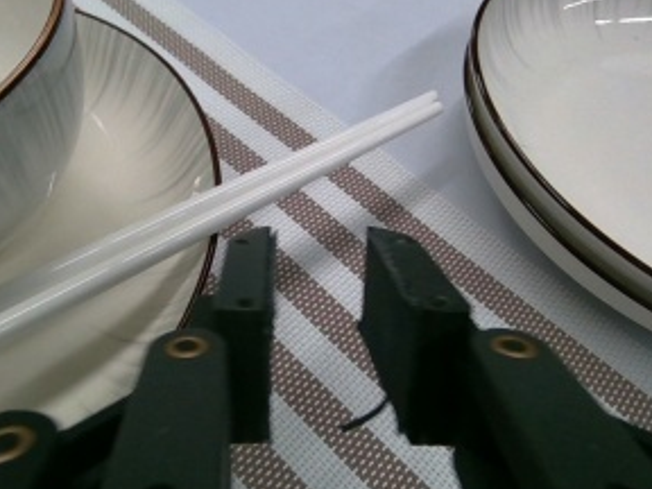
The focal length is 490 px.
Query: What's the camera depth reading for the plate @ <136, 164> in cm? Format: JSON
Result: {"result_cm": 15.9}
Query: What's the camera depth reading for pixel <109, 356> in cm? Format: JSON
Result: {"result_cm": 12.5}
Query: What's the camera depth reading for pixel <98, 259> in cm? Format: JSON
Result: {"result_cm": 11.0}
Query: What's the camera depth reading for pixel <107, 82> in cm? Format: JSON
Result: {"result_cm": 16.7}
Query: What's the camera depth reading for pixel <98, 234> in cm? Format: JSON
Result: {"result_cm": 14.8}
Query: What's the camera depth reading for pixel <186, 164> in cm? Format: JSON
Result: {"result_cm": 14.7}
